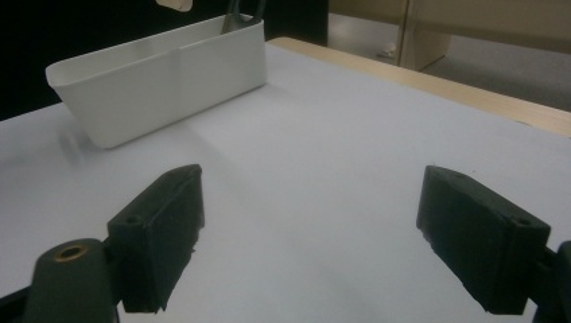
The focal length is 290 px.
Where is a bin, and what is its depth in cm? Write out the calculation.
Position in the image: (162, 77)
Endpoints: (69, 109), (265, 53)
Apparent size = √((265 − 69)² + (109 − 53)²) = 204 px
True size ≈ 25.9 cm
Distance from the camera = focal length × true size ÷ apparent size = 290 × 25.9 ÷ 204 = 36.8 cm
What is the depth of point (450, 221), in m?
0.083
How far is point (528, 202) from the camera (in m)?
0.249
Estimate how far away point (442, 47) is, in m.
2.057
